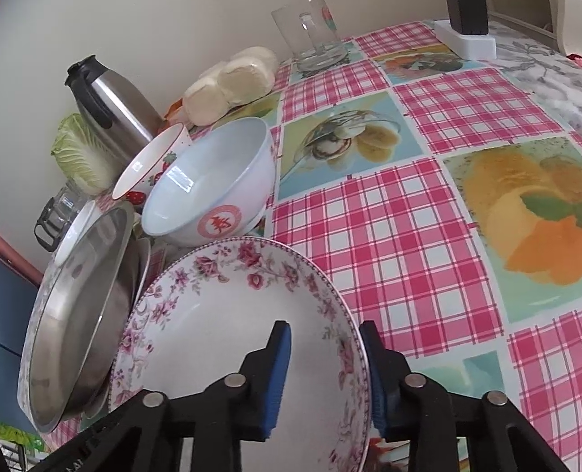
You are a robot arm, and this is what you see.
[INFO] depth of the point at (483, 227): 12.1 cm
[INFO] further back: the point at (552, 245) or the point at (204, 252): the point at (204, 252)
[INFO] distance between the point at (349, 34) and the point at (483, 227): 51.5 cm
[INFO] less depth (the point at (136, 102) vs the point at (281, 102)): the point at (281, 102)
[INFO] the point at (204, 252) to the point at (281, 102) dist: 23.4 cm
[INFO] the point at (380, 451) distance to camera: 8.6 cm
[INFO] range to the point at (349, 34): 43.8 cm
